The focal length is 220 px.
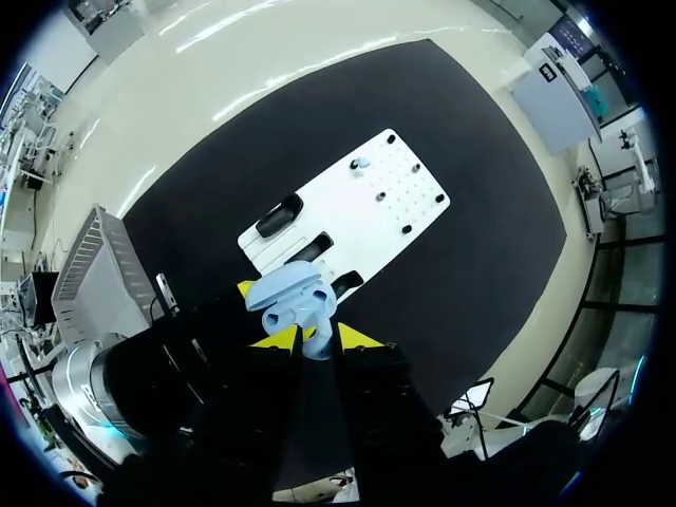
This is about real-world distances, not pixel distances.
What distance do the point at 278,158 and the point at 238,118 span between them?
0.378 feet

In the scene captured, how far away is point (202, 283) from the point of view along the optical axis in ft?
0.965

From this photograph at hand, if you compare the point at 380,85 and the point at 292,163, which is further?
the point at 380,85

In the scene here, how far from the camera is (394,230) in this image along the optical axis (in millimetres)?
308

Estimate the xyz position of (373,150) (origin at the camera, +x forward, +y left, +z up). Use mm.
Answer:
(315, -74, 147)

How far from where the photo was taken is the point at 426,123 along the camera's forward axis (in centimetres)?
33.2

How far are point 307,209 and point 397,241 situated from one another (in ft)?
0.440

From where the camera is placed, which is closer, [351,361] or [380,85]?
[351,361]

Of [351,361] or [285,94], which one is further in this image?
[285,94]

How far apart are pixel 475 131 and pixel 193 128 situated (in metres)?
0.553

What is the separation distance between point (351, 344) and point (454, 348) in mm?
332

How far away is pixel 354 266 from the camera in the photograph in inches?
11.88

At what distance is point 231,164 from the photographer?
1.010 ft

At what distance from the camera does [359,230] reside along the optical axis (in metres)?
0.305

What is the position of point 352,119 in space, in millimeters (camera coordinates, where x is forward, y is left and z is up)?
(323, -44, 208)

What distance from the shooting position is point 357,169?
0.311 metres

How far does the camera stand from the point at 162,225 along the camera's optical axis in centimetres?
29.6
